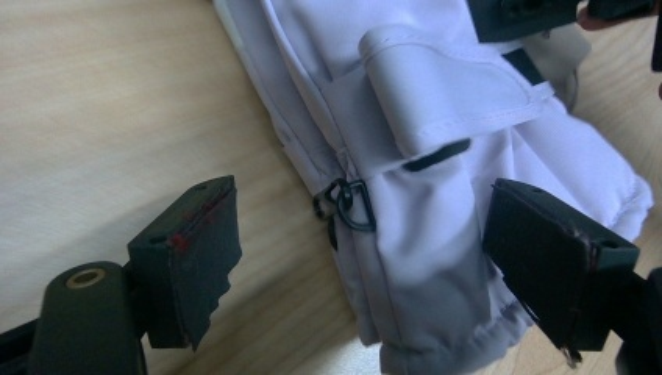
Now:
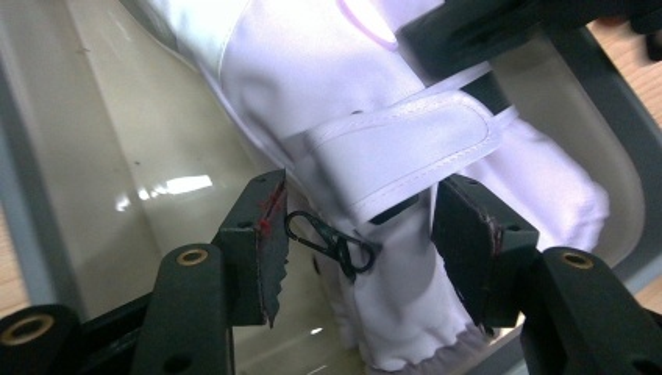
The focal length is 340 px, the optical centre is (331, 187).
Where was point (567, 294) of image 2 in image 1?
on the gripper
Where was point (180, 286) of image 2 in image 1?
on the gripper
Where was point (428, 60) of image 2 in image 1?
moved
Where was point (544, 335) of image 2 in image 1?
on the gripper
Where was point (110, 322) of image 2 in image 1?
on the gripper
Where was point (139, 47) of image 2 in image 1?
out of view
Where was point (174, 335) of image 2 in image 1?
on the gripper
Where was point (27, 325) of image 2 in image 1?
on the gripper
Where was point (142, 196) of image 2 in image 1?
out of view
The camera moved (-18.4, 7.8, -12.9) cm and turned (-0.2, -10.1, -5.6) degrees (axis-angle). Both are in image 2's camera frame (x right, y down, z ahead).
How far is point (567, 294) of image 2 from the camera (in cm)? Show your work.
Match in image 1: it moves with the camera, so can't triangulate
Depth ≈ 5.6 cm
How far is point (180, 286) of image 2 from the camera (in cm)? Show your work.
Match in image 1: it moves with the camera, so can't triangulate
Depth ≈ 6.3 cm
